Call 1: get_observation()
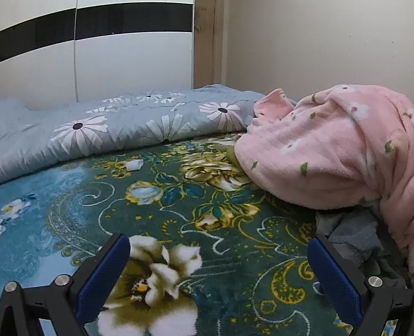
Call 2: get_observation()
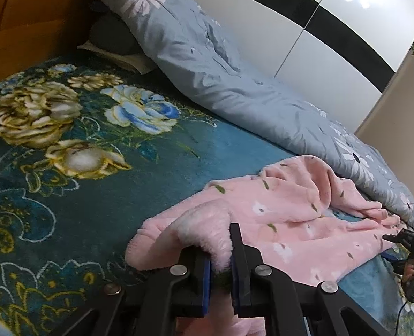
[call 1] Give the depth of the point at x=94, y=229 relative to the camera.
29.1 cm
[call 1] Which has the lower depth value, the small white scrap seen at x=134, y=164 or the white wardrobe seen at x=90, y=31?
the small white scrap
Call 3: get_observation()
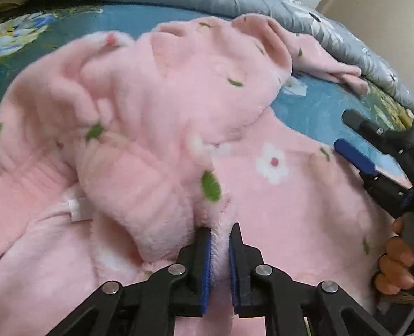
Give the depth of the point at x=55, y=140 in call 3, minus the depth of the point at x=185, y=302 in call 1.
-7.5 cm
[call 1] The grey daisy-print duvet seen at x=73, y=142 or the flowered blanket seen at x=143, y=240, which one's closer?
the flowered blanket
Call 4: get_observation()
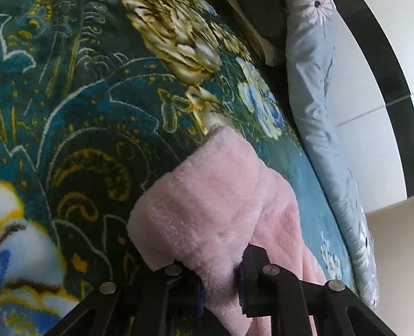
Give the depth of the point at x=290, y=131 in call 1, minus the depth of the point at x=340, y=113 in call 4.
-120.1 cm
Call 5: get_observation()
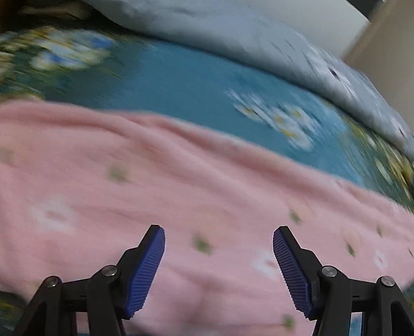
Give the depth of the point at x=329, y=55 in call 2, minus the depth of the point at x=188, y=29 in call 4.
114.2 cm
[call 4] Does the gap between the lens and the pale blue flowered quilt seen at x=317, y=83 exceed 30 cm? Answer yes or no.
yes
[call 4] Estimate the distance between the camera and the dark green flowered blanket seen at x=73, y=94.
12.8 cm
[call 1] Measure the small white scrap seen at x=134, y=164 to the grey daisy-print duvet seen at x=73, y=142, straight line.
20.6 cm
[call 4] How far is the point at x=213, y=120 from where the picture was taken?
27.2 cm
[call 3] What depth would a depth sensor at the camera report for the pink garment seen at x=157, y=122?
10.9 cm
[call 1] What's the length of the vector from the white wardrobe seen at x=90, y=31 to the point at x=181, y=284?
186.0 cm
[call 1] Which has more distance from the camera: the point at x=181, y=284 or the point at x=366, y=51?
the point at x=366, y=51
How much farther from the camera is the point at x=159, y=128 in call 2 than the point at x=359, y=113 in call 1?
21.9 cm
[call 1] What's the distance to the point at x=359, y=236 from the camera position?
18.1 cm
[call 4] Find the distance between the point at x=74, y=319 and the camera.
4.5 cm
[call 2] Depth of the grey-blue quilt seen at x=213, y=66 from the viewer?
59.4 cm
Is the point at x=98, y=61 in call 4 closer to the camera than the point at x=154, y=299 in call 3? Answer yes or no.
no
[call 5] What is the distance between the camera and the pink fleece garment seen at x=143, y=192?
19.4 cm
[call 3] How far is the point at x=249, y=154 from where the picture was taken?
17.5 cm
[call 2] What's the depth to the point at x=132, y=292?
6.9 cm
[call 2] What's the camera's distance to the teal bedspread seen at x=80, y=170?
26.4 cm
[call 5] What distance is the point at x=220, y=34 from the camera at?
46.7 cm
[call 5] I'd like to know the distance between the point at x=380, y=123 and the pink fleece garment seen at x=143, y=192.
84.8 cm
